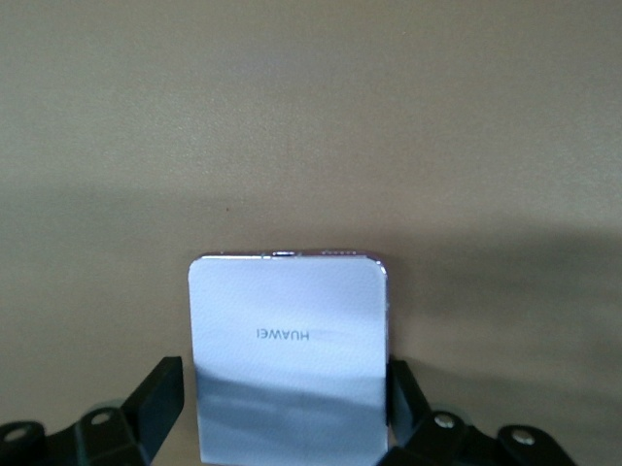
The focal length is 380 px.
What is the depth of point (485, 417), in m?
0.15
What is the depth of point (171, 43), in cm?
14.8
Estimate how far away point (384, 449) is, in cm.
14.0
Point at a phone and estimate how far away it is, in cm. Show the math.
Position in the image: (287, 330)
Edges: (193, 359), (388, 359)
Size in pixels = 388 - 193 = 195 px
Actual size ~ 7.4 cm
Depth = focal length * actual size / size in pixels = 380 * 7.4 / 195 = 14.4 cm
